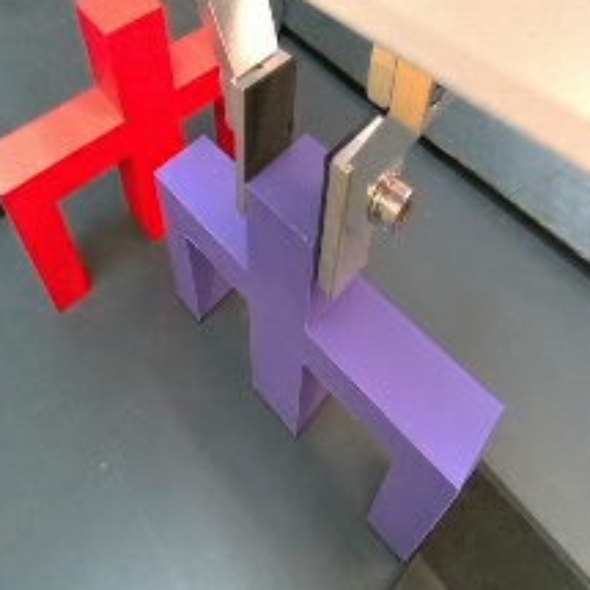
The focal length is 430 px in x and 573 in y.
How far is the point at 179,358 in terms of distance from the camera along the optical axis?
0.227m

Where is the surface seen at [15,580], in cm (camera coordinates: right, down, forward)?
(-11.9, 9.1, 17.1)

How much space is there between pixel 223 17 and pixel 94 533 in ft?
0.545

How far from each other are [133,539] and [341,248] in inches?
5.41

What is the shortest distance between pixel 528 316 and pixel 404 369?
0.453 feet

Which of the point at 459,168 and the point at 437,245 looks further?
the point at 459,168

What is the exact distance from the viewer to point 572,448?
0.216 m

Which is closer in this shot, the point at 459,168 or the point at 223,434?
the point at 223,434

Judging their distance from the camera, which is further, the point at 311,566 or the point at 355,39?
the point at 355,39

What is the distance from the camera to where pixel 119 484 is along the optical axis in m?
0.193

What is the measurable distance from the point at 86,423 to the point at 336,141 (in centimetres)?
21.8

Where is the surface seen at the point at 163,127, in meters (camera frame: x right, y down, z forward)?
(-0.071, -0.068, 0.230)

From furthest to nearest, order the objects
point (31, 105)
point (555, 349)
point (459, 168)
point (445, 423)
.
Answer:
point (459, 168) > point (31, 105) > point (555, 349) > point (445, 423)

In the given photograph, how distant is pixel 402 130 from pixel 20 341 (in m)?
0.220

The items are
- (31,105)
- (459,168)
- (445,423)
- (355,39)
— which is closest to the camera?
(445,423)

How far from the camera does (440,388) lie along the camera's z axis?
150 mm

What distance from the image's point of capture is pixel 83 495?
190 mm

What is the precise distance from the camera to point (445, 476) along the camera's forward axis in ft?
0.443

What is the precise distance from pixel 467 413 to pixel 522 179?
0.588 ft

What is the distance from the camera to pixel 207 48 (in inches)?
9.63

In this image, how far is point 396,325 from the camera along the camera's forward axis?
16.2cm

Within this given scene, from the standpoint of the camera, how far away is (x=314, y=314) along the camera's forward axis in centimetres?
15.6

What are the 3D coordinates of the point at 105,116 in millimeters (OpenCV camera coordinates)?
(-94, -67, 211)
